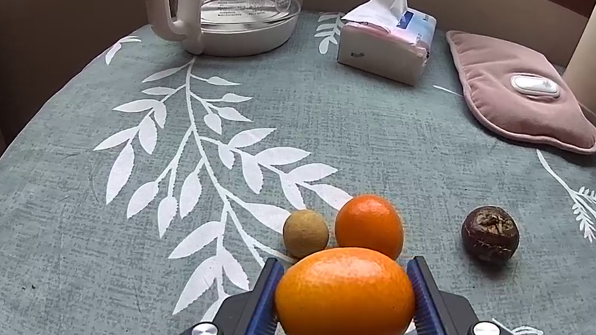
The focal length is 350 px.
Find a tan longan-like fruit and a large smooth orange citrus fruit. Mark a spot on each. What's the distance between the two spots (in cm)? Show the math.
Tan longan-like fruit: at (305, 232), depth ≈ 18.0 cm
Large smooth orange citrus fruit: at (343, 302), depth ≈ 8.8 cm
Gap in the image plane ≈ 2.1 cm
Depth gap = 18.0 − 8.8 = 9.2 cm
Straight-line distance = √(gap in the image plane² + depth gap²) = √(2.1² + 9.2²) = 9.4 cm
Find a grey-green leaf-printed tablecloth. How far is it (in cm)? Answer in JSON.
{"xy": [68, 256], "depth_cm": 15.1}
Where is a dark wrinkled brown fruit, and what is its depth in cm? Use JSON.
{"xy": [490, 235], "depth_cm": 19.6}
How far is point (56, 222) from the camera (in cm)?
16.2
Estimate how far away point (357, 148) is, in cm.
25.9
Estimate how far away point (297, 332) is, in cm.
9.0
